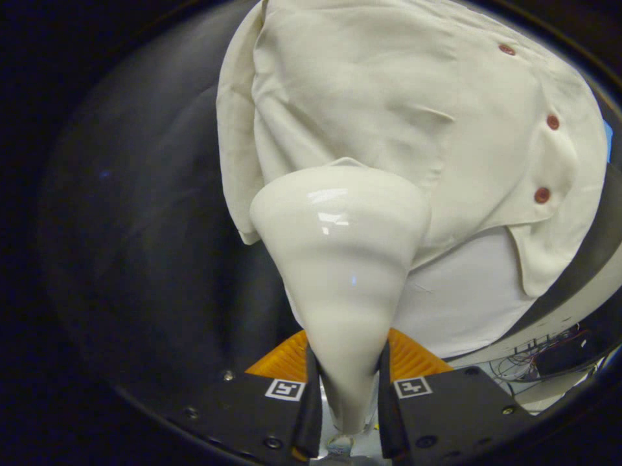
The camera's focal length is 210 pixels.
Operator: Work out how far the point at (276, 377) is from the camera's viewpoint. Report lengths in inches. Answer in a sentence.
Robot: From where the picture was taken, the point at (276, 377) is about 2.9 in away.
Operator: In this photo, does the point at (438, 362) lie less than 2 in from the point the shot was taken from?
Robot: No.
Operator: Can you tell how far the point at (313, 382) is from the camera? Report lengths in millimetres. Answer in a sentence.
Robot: From where the picture was taken, the point at (313, 382) is about 70 mm away.
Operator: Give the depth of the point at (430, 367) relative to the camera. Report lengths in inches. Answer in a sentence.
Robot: The range from the camera to the point at (430, 367) is 2.6 in.
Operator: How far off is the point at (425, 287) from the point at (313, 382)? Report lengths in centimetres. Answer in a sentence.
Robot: The distance separating the point at (313, 382) and the point at (425, 287) is roughly 11.5 cm.
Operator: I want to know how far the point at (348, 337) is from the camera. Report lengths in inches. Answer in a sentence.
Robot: Looking through the camera, the point at (348, 337) is about 3.5 in away.
